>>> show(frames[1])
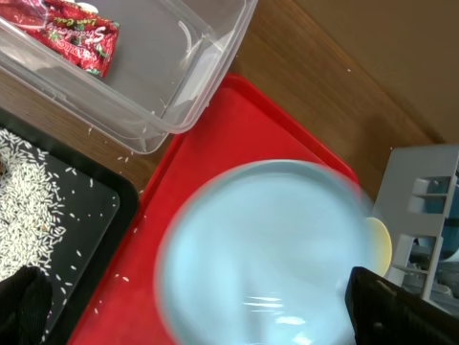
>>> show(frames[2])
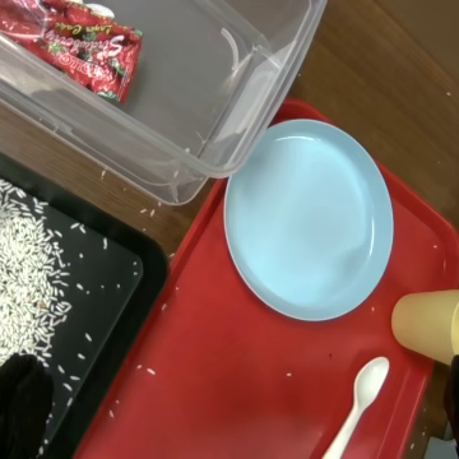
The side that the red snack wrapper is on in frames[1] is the left.
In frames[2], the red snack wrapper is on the left.
